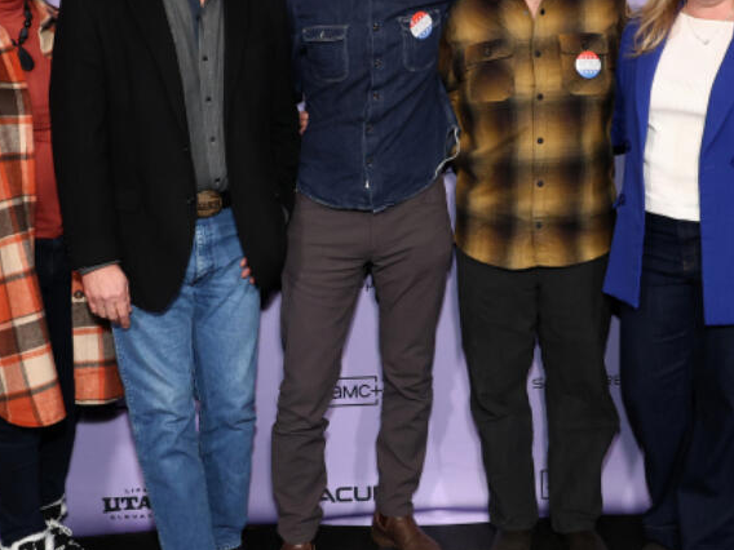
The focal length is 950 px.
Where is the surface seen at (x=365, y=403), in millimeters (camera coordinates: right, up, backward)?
(-2, -420, -3151)

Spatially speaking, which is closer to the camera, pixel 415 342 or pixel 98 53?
pixel 98 53

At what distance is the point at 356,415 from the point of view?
3161 mm

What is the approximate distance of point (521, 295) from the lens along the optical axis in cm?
258

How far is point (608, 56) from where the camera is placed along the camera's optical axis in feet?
7.99

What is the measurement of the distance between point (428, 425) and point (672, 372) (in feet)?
2.50

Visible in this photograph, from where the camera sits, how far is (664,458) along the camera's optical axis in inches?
106

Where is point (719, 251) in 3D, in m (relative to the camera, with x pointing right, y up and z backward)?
(0.87, 0.06, -2.29)

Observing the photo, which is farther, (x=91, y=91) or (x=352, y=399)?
(x=352, y=399)

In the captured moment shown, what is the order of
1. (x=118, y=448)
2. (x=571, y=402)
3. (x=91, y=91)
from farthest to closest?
(x=118, y=448) → (x=571, y=402) → (x=91, y=91)

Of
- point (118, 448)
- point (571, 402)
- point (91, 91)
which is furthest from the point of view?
point (118, 448)

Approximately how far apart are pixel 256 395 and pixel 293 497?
1.33 ft

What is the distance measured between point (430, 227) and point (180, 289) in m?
0.68

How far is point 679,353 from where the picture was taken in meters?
2.52

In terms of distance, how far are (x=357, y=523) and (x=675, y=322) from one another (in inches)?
50.7

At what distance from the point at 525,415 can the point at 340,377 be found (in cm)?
66

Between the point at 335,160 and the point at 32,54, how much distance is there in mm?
813

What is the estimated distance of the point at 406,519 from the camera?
9.49 ft

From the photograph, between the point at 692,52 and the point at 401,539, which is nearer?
the point at 692,52

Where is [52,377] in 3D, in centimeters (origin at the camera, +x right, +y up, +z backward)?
(-81, -26, -253)

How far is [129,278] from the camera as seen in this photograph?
2385mm

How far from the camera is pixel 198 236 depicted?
240cm

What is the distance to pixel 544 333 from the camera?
8.66 ft
